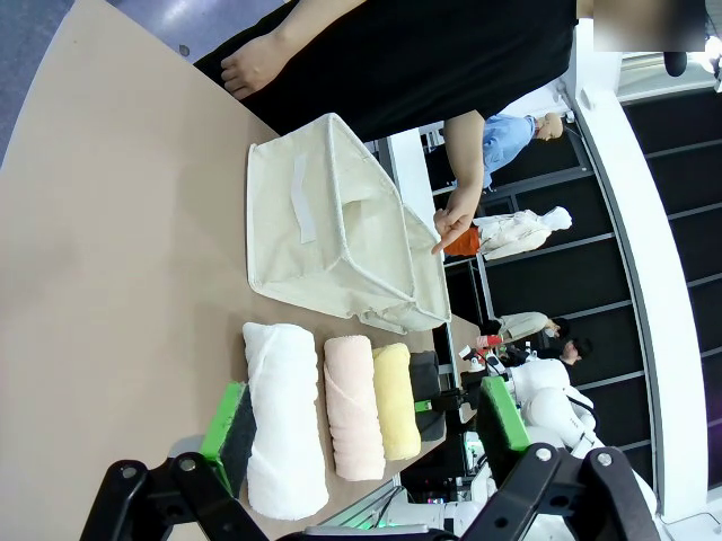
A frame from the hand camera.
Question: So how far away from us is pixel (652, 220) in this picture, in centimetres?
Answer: 329.8 centimetres

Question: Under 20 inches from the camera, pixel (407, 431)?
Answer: no

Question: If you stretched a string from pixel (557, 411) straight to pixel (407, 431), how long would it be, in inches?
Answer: 12.6 inches

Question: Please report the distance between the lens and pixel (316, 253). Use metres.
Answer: 0.467 metres

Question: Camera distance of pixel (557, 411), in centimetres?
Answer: 72.8 centimetres

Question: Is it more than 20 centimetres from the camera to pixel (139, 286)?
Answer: yes

